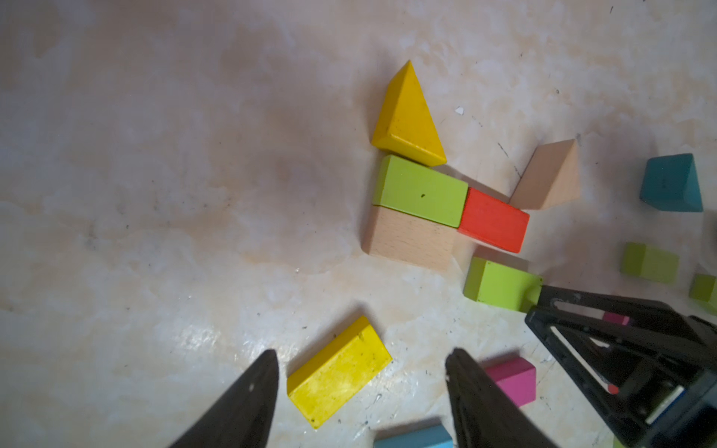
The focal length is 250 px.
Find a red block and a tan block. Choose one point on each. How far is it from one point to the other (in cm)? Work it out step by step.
Red block: pixel (494, 223), depth ≈ 18.1 cm
Tan block: pixel (412, 240), depth ≈ 16.2 cm
Difference in the image plane ≈ 6.3 cm
Depth difference = 18.1 - 16.2 = 1.9 cm
Straight-line distance = √(difference in the image plane² + depth difference²) = √(6.3² + 1.9²) = 6.6 cm
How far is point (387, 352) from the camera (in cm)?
16.2
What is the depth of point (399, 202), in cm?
15.7
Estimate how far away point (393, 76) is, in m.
0.157
